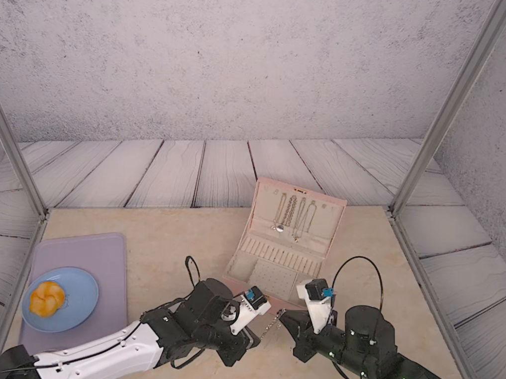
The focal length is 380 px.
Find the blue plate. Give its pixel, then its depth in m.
(81, 288), 1.026 m
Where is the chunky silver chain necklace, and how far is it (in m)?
(288, 217), 1.009 m
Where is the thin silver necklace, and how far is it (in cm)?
(313, 207), 96.1 cm
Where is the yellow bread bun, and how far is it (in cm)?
(46, 300), 97.8 cm
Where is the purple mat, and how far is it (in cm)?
(108, 266), 107.7 cm
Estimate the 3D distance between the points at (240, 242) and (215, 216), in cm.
22.8
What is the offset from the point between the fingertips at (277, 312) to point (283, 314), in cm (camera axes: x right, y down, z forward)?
0.8, -0.1, -1.8
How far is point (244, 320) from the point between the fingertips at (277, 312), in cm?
9.3
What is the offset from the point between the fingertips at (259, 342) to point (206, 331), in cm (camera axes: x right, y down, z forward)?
-11.1, -5.1, -11.1
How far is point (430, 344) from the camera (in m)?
0.937
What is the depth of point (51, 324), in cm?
96.1
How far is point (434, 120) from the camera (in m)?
1.023
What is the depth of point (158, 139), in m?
1.078
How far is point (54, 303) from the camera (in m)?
0.972
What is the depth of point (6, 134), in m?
1.026
